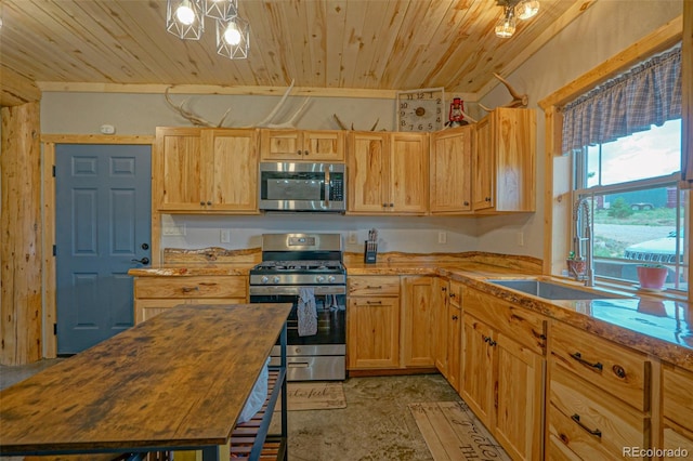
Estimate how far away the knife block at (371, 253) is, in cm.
322.5
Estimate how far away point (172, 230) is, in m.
3.254
